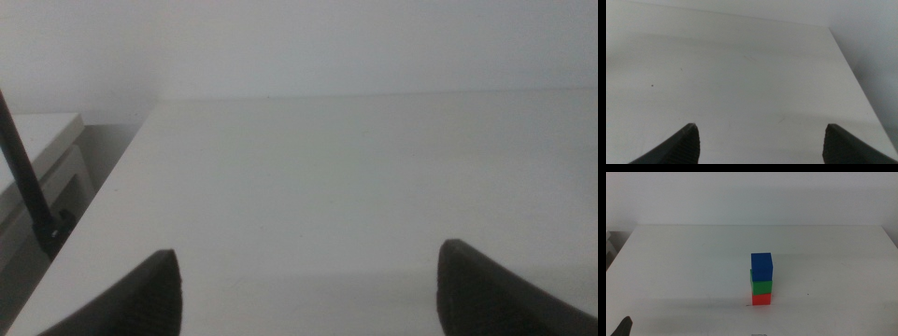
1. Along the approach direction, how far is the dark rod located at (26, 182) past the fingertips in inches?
10.8 inches
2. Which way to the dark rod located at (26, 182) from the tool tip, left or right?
left
